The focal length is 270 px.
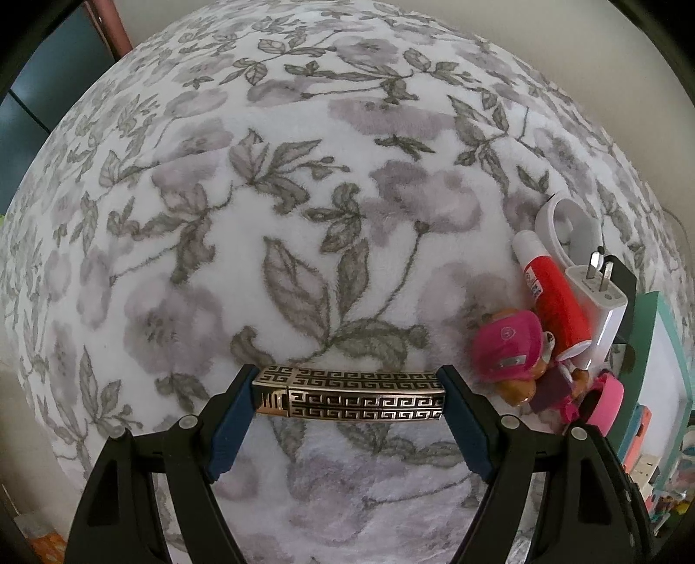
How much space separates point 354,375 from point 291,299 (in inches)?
1.87

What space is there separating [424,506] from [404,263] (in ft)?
0.449

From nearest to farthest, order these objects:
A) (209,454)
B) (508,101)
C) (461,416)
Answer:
(209,454), (461,416), (508,101)

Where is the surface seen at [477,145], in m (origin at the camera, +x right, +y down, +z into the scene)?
(0.090, -0.105, 0.145)

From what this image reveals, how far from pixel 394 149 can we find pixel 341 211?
2.25 inches

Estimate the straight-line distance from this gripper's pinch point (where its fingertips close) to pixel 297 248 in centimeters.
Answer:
6.5

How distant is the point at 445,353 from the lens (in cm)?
12.7

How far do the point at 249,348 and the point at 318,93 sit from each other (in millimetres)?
184

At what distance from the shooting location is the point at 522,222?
14.0cm

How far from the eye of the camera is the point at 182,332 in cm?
12.4

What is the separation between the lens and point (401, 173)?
5.62 inches

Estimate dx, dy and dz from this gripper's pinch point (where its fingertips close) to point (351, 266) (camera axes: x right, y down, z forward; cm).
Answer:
(0.3, -5.0, 0.2)

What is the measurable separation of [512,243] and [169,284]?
203mm

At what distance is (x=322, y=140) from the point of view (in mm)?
143

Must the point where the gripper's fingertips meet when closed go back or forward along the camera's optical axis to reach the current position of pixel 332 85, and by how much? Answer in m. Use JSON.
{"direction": "forward", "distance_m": 0.028}

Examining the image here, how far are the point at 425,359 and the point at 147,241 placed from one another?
0.179m

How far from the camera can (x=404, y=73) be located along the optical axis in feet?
0.539

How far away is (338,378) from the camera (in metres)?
0.111

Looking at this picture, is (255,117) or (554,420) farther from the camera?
(255,117)

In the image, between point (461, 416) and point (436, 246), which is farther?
point (436, 246)

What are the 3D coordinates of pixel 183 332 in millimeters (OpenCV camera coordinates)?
(-87, 19, 124)

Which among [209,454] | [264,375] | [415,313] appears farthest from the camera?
[415,313]

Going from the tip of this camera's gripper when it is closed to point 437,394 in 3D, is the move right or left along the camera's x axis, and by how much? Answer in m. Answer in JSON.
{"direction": "right", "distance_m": 0.038}

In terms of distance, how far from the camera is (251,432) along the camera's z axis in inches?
4.58

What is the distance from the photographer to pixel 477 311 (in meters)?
0.131

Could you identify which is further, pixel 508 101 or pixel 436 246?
pixel 508 101

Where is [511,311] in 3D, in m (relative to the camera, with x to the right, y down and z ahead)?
(0.093, 0.008, 0.130)
